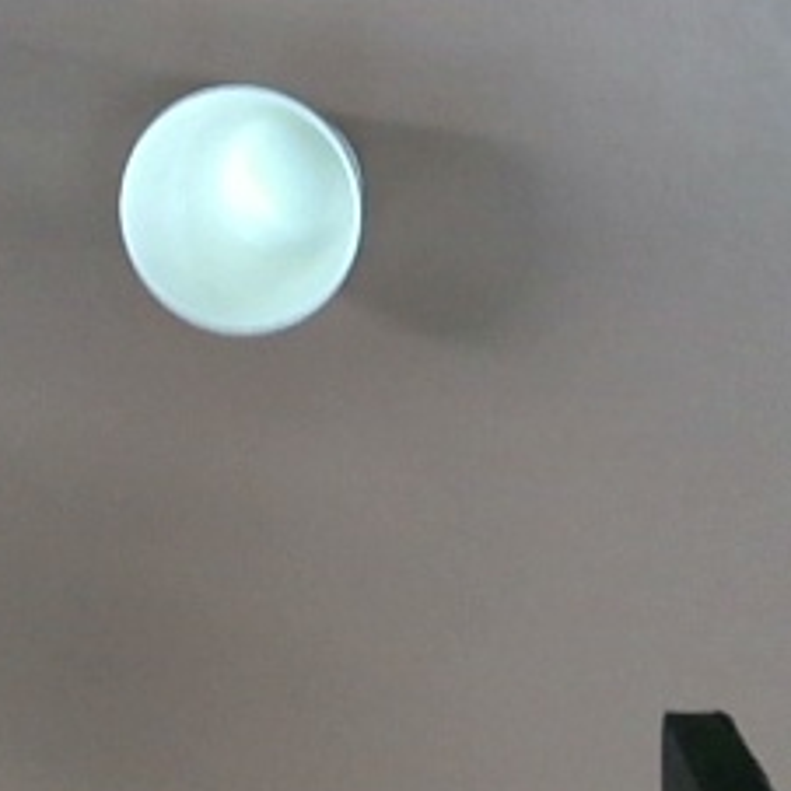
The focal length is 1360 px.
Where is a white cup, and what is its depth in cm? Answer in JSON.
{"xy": [239, 197], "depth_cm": 46.0}
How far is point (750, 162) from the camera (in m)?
0.473
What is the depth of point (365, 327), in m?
0.503
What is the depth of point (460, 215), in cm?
49.2
